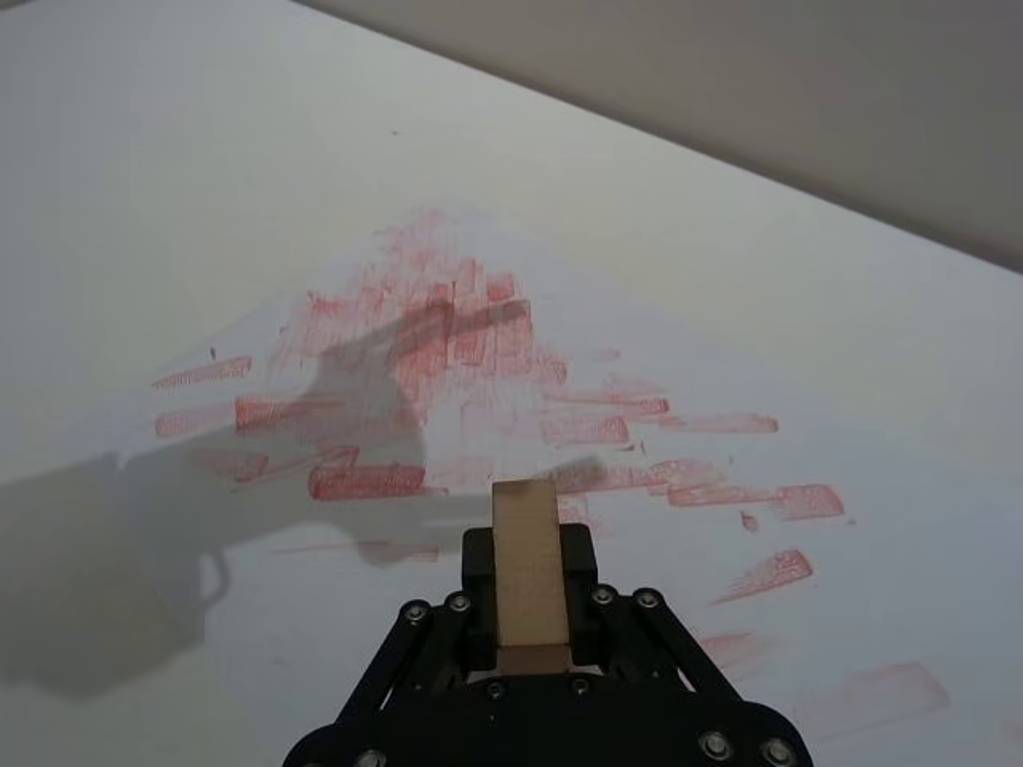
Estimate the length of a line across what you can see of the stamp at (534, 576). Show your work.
True size ≈ 1.7 cm
Endpoints: (494, 579), (564, 574)
Apparent size = √((564 - 494)² + (579 - 574)²) = 70 px
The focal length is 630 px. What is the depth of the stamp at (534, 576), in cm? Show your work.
Depth = focal length · true size / apparent size = 630 · 1.7 / 70 = 15.3 cm
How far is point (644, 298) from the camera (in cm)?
27.5
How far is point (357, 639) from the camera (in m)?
0.193
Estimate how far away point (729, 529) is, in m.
0.210
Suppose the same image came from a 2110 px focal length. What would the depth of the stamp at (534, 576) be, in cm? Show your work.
Depth = focal length · true size / apparent size = 2110 · 1.7 / 70 = 51.2 cm
